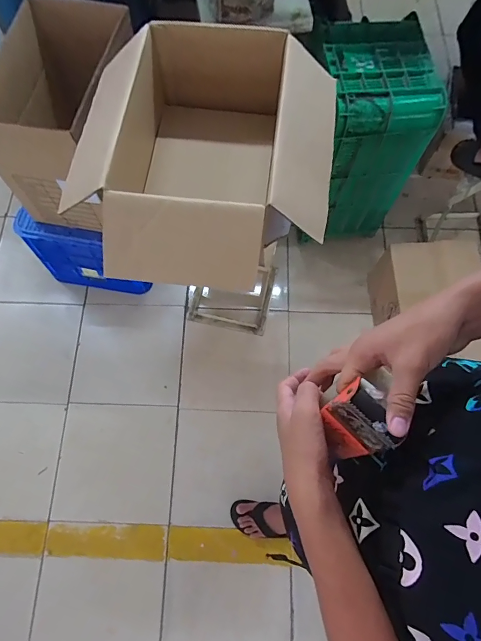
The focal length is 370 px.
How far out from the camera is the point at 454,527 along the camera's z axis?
0.780 ft

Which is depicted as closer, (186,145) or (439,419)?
(439,419)

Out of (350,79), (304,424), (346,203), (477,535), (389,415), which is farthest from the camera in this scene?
(346,203)

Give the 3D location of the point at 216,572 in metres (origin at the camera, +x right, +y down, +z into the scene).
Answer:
(-0.076, 0.785, 1.078)

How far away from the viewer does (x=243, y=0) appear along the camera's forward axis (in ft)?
3.289

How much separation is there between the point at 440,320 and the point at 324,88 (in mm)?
754

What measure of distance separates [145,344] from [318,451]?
3.787 ft

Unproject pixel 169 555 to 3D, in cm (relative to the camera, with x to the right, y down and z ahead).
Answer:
(-22.4, 74.2, 109.4)

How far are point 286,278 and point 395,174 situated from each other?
49.5 cm

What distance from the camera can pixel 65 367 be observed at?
1345 millimetres

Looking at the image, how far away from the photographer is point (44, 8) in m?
1.119

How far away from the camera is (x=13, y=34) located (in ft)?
3.544

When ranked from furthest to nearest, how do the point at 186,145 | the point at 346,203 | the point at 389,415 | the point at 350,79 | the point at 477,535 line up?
the point at 346,203 > the point at 350,79 > the point at 186,145 > the point at 389,415 > the point at 477,535

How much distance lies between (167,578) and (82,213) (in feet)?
3.721

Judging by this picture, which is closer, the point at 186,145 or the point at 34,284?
the point at 186,145

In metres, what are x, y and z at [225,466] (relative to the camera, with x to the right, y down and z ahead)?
(-0.053, 0.501, 1.226)

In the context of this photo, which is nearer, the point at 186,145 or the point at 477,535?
the point at 477,535

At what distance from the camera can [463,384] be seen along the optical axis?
0.360 metres

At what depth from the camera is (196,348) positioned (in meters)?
1.395

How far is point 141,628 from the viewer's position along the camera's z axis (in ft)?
3.228

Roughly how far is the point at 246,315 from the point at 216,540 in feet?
2.577

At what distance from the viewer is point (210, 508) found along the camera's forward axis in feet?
3.822

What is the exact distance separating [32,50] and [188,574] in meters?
1.595
